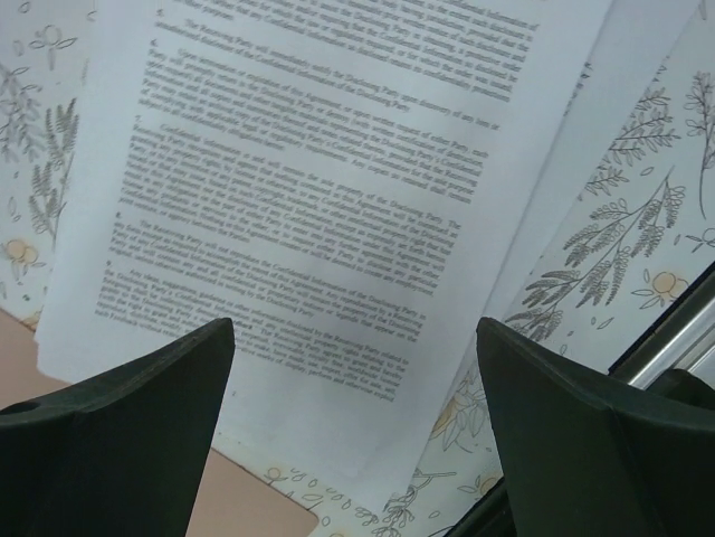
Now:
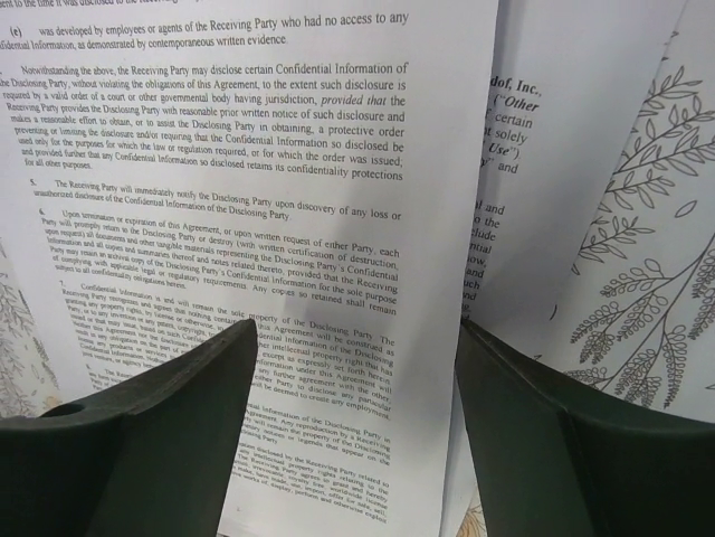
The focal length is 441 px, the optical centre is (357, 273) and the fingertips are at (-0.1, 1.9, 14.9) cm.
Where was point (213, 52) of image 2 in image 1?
out of view
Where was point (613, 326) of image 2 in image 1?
[591, 241]
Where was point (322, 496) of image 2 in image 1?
[336, 376]
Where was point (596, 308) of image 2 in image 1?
[584, 226]
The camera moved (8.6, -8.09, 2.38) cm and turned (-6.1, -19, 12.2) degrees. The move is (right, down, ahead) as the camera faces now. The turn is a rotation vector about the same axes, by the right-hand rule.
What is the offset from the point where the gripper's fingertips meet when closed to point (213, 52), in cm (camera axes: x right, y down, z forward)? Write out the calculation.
Same point in image 1: out of view, so can't triangulate
Estimated depth ≈ 13.6 cm
Right of the camera = (x - centre x) · depth / focal length = (213 - 357) · 13.6 / 441 = -4.4 cm
Down from the camera = (y - centre y) · depth / focal length = (52 - 273) · 13.6 / 441 = -6.8 cm
Offset = (right, down, depth) - fingertips = (-4.4, -6.8, 13.6) - (-0.1, 1.9, 14.9) = (-4.3, -8.7, -1.3) cm
Would closing now pinch that exact spot? no
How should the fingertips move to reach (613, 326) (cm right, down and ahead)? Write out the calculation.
Same point in image 1: (591, 241)
Lens distortion: small
With the camera's turn undone = (591, 241) rotated by (6.1, 19, -12.2) degrees = (814, 93)
Shift in y = 93 - 326 = -233 px
Pixels from centre = 93 - 273 = -180 px
Depth = (focal length · move down - pixels from centre · move ahead) / shift = (441 · (-8.09) - (-180) · 2.38) / (-233) = (-3567.69 - (-428.4)) / (-233) = -3139.29 / (-233) = 13.5 cm
Right of the camera = (x - centre x) · depth / focal length = (613 - 357) · 13.5 / 441 = 7.8 cm
Down from the camera = (y - centre y) · depth / focal length = (326 - 273) · 13.5 / 441 = 1.6 cm
Offset = (right, down, depth) - fingertips = (7.8, 1.6, 13.5) - (-0.1, 1.9, 14.9) = (7.9, -0.3, -1.4) cm
Would closing now pinch that exact spot? no
